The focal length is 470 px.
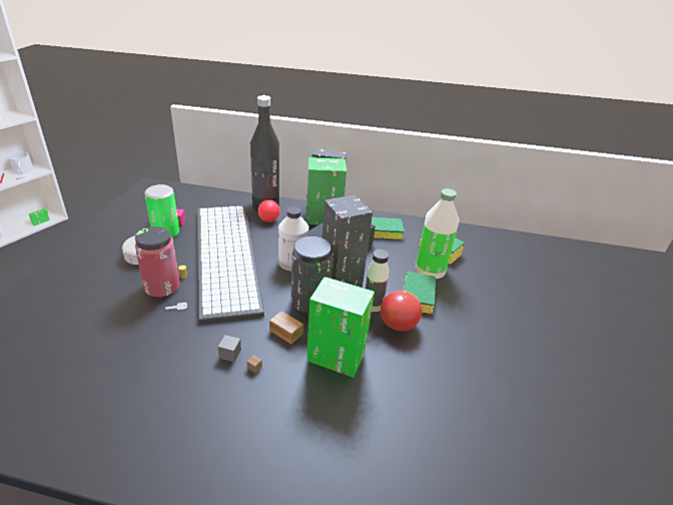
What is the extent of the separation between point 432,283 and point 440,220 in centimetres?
13.5

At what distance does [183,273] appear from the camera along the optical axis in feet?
3.316

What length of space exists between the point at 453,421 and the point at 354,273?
1.137ft

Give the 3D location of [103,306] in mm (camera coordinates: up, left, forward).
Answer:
(-110, 478, 929)

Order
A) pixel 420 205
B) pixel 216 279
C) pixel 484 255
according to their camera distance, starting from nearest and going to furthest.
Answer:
pixel 216 279 → pixel 484 255 → pixel 420 205

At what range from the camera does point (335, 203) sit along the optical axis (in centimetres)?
93.1

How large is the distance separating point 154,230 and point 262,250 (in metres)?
0.280

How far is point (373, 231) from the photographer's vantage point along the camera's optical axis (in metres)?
1.156

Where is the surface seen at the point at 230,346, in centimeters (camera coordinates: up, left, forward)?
(-16.8, 19.0, 82.9)

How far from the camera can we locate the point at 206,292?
964 mm

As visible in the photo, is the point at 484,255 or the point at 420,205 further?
the point at 420,205

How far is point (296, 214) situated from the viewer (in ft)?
3.306

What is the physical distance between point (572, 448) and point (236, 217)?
868 mm

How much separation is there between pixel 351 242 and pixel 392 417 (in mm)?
335

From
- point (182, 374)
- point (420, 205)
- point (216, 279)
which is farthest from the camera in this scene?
point (420, 205)

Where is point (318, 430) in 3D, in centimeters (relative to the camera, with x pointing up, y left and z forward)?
(-28.2, 2.8, 74.3)

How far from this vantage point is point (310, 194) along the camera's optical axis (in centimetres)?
118.8

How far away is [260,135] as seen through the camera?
1.163m

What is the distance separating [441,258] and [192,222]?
633mm

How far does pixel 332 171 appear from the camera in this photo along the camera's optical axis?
45.41 inches

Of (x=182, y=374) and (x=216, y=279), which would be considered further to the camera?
(x=216, y=279)

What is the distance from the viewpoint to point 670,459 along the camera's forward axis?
761 millimetres

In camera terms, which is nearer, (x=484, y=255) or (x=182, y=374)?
(x=182, y=374)
